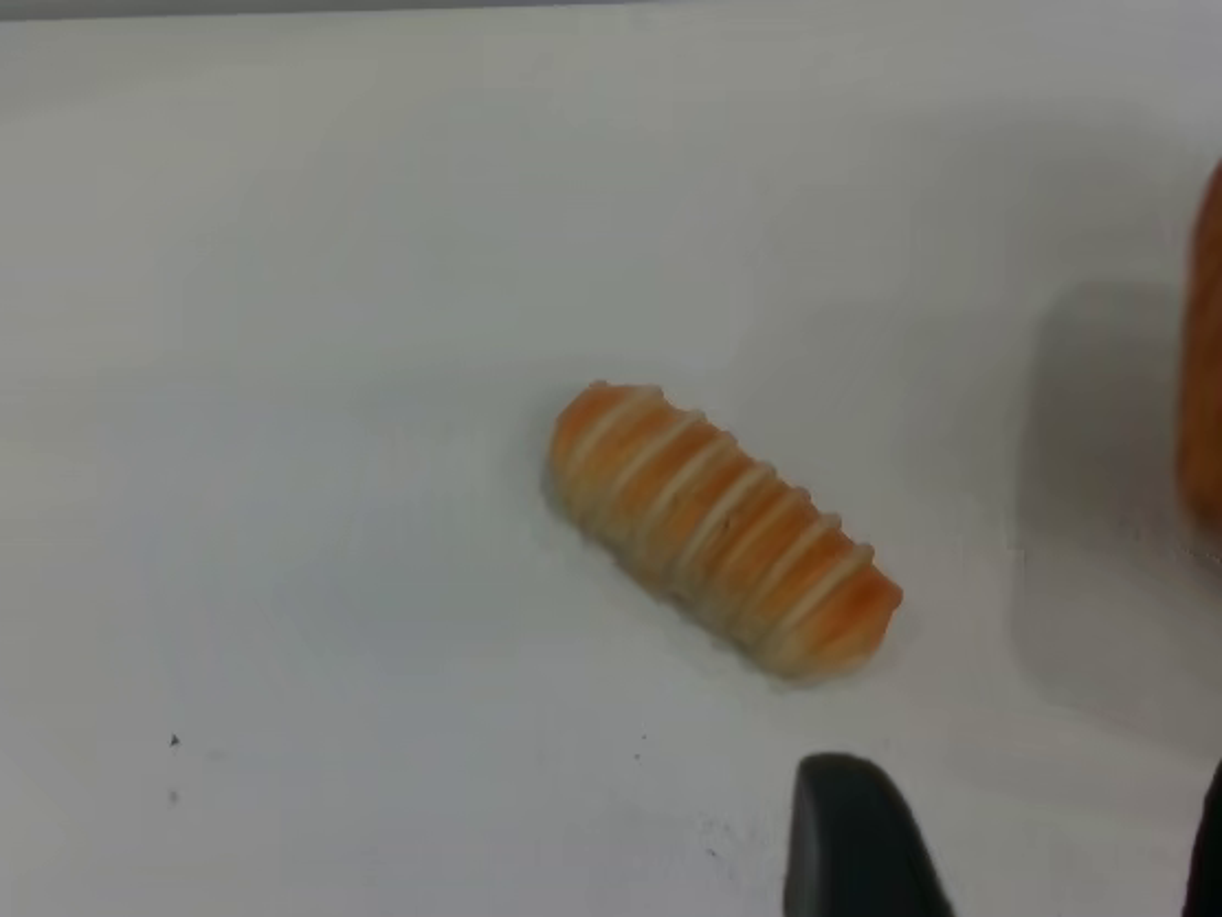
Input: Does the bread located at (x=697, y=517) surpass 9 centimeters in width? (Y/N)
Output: N
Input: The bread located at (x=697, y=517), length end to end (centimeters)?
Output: approx. 14.6 centimeters
